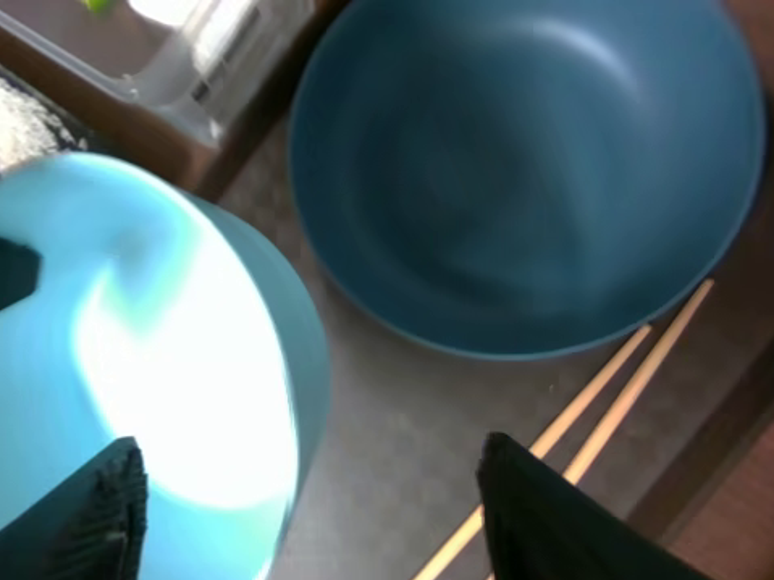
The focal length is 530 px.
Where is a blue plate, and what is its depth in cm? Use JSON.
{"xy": [529, 131], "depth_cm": 27.4}
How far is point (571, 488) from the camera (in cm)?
7.3
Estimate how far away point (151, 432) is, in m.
0.173
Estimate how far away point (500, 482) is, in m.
0.078
